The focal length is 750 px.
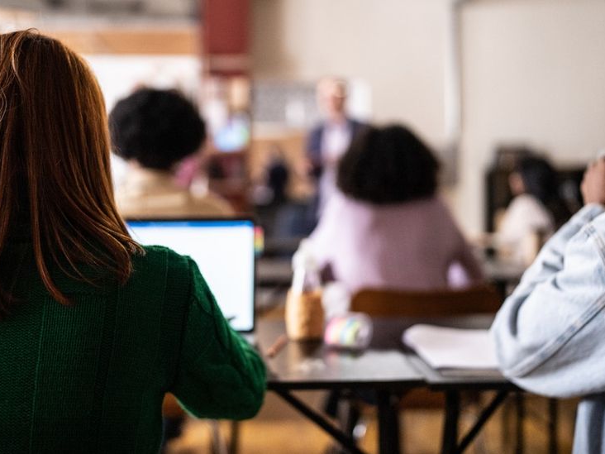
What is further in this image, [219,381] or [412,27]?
[412,27]

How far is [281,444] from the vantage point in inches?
125

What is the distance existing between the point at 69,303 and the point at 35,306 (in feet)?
0.15

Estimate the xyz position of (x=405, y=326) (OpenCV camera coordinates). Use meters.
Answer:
(0.27, 0.26, 1.96)

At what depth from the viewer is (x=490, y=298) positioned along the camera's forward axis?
2.12 m

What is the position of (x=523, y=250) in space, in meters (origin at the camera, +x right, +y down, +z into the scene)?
(1.05, 0.11, 3.61)

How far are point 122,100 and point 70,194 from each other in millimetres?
1644

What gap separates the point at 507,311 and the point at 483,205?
6.28m

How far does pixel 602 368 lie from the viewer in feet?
3.89

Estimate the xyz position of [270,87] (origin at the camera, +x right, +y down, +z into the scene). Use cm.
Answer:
(-32, -140, 753)

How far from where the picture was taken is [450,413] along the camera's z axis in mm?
1607

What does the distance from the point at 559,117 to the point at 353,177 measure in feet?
17.6

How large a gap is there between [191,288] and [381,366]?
635 mm

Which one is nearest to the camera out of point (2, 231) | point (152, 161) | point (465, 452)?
point (2, 231)

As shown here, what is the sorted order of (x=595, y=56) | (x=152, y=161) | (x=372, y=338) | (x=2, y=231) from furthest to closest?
1. (x=595, y=56)
2. (x=152, y=161)
3. (x=372, y=338)
4. (x=2, y=231)

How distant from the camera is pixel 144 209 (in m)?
2.36

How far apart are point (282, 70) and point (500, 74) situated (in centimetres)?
210

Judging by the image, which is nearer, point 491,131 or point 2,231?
point 2,231

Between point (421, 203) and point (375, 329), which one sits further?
point (421, 203)

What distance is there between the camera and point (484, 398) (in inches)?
147

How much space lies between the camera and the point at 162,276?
3.33 ft

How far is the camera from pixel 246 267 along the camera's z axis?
171cm

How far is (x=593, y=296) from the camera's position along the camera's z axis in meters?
1.17
